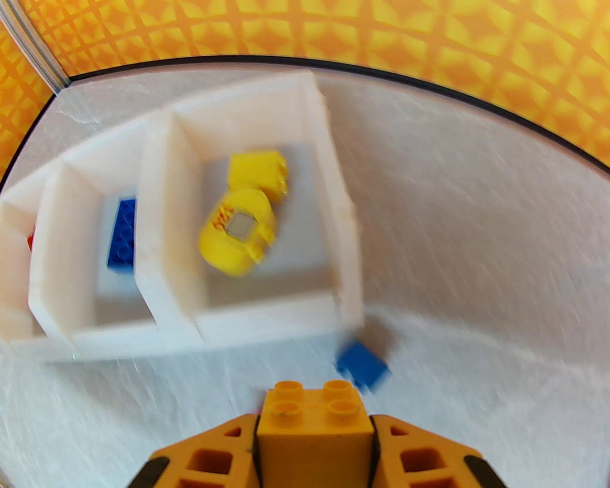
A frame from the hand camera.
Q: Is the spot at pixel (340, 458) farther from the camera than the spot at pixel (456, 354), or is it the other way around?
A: spot at pixel (456, 354)
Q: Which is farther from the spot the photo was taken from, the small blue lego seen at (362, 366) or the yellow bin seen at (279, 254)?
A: yellow bin
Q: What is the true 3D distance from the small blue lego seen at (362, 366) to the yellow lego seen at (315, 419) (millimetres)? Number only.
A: 117
